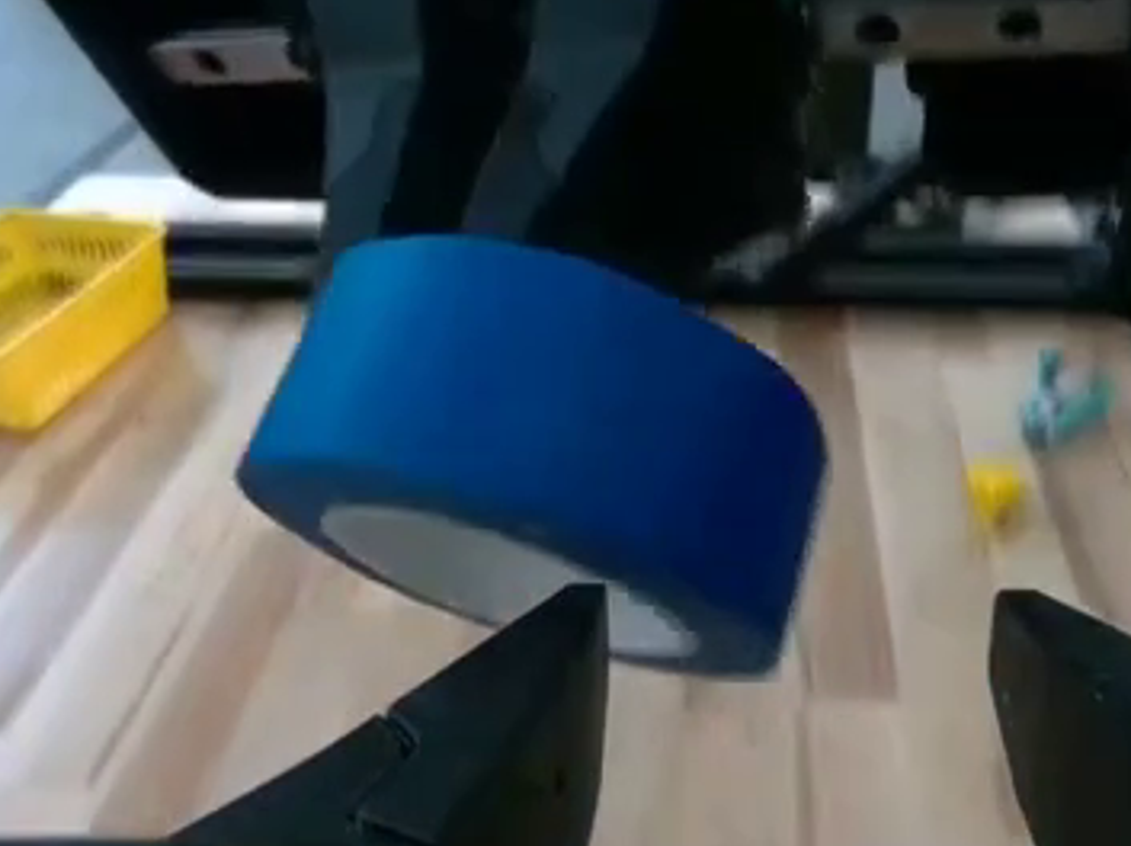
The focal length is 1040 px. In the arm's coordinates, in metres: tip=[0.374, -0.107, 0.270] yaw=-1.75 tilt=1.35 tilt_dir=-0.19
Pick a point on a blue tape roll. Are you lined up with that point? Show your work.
Blue tape roll: pixel (539, 453)
Spot straight below the gripper: (807, 656)
Offset right in the image ≈ -0.027 m
Offset up in the image ≈ -0.004 m
Image right, in the arm's axes = (cos(yaw), sin(yaw)) = (cos(-1.75), sin(-1.75)) = (-0.178, -0.984)
Image up, in the arm's axes = (-sin(yaw), cos(yaw)) = (0.984, -0.178)
Move = offset right × image right + offset up × image up = -0.027 × (-0.178, -0.984) + (-0.004) × (0.984, -0.178) = (0.001, 0.027) m
Goal = tip + move = (0.374, -0.107) + (0.001, 0.027) = (0.375, -0.080) m
Length of the move = √(0.001² + 0.027²) = 0.027 m
Lined up (within 0.02 m)? 0.027 ≥ 0.02, so no
